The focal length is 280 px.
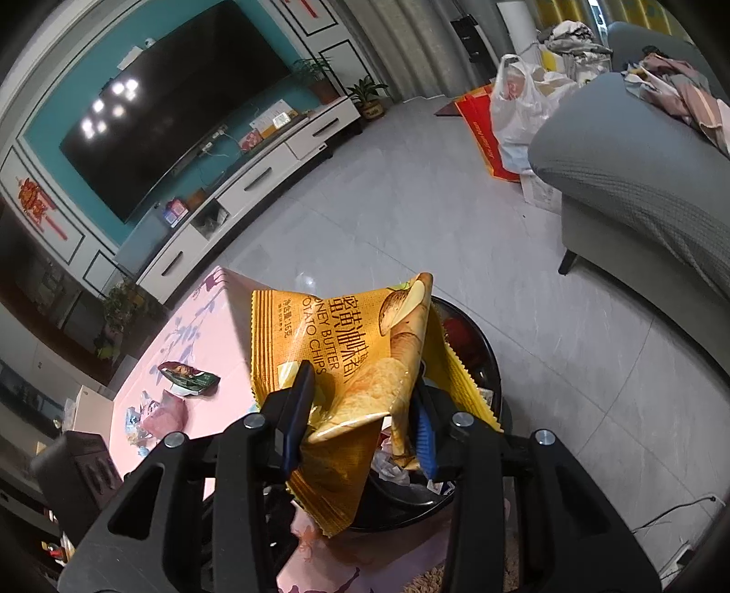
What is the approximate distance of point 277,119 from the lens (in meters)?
1.701

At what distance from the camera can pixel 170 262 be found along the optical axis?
5.259 ft

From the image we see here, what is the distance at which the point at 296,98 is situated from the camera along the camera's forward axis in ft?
5.705

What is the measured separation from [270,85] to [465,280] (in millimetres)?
1977

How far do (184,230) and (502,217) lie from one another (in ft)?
5.966

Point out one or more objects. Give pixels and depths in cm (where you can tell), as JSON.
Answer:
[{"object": "grey sofa", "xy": [639, 183]}, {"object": "yellow potato chip bag", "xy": [347, 347], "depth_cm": 12.2}]

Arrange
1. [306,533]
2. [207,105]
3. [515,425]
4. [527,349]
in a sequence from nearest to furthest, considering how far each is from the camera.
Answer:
[306,533], [515,425], [527,349], [207,105]

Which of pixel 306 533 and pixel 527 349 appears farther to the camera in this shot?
pixel 527 349

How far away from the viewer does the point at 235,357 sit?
0.355 m

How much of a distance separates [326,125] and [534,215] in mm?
1589

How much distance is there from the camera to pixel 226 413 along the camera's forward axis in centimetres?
30.1

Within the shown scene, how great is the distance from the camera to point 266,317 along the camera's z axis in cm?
14.2

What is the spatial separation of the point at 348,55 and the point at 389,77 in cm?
41.8

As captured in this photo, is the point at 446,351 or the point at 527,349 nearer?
the point at 446,351

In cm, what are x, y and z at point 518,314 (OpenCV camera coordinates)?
(38.8, 4.5, 61.7)

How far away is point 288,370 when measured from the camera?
0.400ft

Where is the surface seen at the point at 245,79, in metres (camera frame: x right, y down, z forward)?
(-0.844, -1.571, 1.446)

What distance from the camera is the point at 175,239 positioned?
1.560 m
